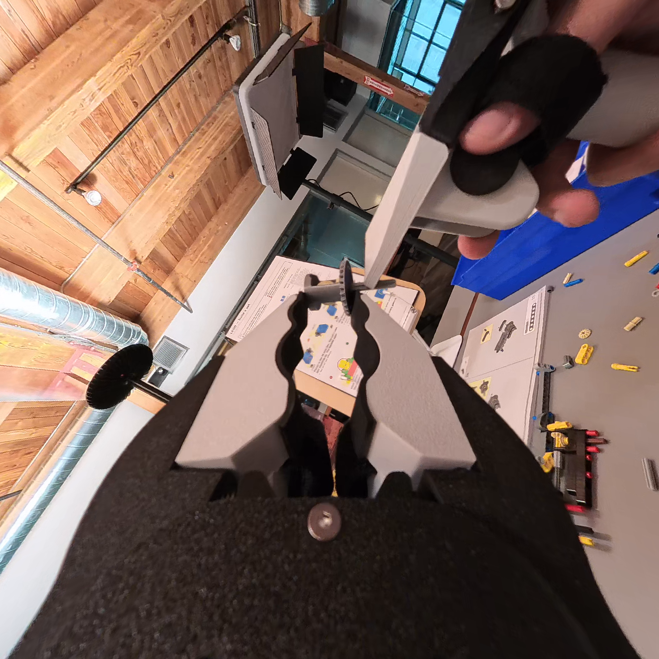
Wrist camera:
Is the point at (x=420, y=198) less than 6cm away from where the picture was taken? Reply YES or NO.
NO
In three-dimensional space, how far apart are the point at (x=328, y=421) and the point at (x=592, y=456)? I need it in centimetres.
approx 38.2cm
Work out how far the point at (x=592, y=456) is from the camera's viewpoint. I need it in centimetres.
Looks like 26.2cm.
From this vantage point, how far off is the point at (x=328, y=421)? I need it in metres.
The depth is 0.543m.
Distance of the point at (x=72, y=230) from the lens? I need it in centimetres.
Roughly 248.3cm from the viewpoint.
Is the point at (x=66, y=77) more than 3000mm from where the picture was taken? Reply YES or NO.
NO
